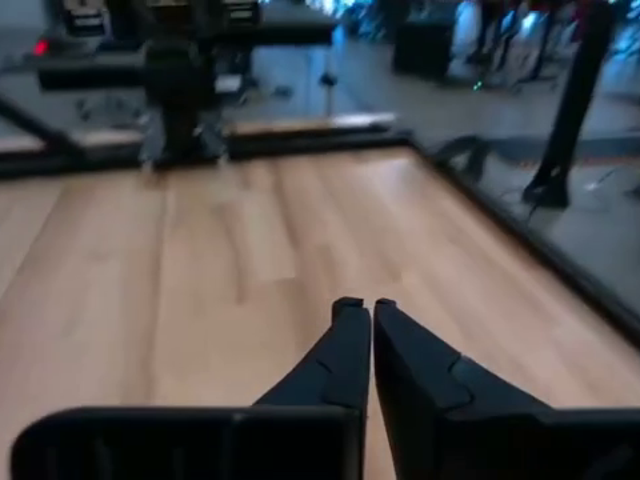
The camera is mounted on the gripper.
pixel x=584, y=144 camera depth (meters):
3.02
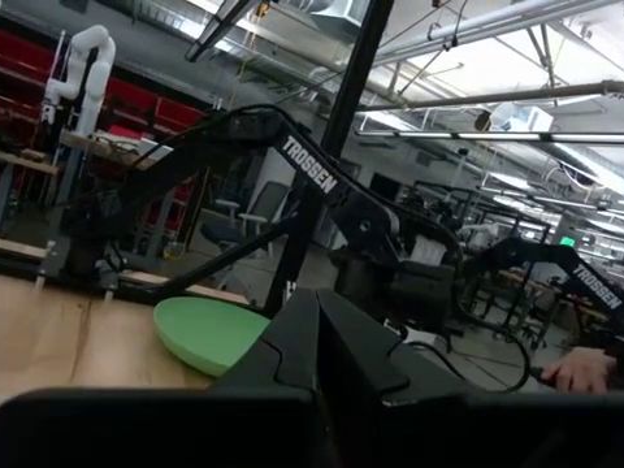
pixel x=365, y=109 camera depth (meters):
5.59
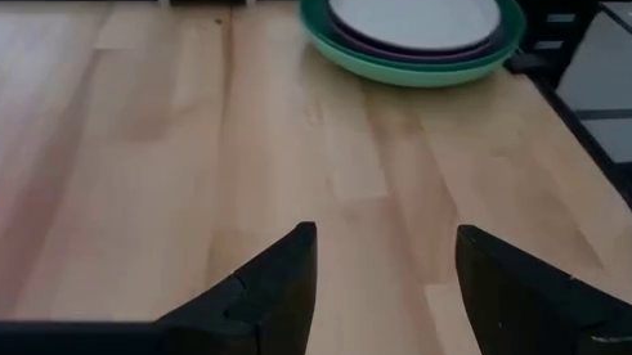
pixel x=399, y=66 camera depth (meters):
0.40
